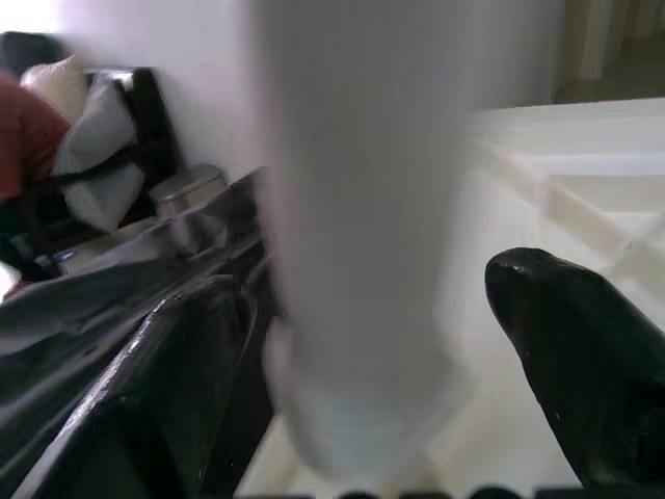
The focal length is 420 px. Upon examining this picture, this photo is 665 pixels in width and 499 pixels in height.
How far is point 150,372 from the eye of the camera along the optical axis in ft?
0.205

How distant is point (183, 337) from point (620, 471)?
7.0 centimetres

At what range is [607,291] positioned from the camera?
7.3 centimetres

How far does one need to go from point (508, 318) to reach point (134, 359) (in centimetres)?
7.6

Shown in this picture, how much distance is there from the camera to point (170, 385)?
0.065 metres

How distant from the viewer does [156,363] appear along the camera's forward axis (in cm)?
6.4

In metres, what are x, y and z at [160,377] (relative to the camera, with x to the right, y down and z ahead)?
(-0.026, 0.020, 0.063)

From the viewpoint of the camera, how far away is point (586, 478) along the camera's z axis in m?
0.070

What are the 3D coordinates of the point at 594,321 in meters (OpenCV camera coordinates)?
(0.042, 0.012, 0.068)

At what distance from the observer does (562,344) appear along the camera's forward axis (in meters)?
0.073

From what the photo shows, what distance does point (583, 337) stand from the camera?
2.71 inches

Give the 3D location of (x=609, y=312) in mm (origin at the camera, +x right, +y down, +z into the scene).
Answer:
(45, 11, 68)

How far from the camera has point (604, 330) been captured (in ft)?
0.217

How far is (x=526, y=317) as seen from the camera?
0.281 ft
